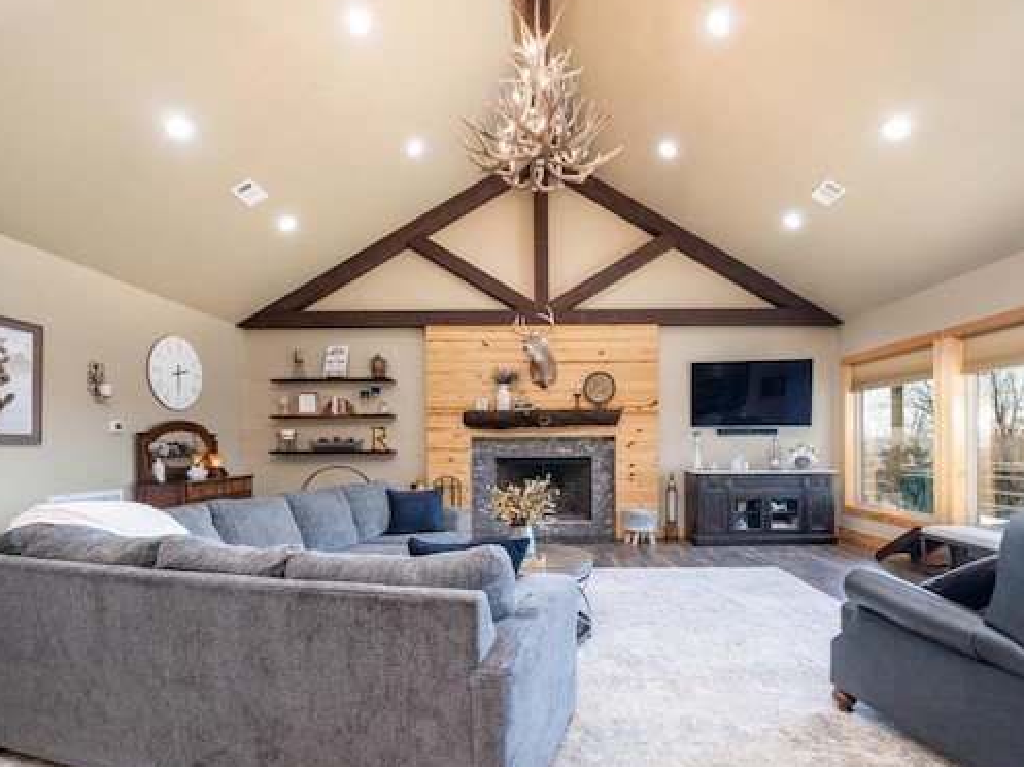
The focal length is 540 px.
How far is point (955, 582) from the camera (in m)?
2.004
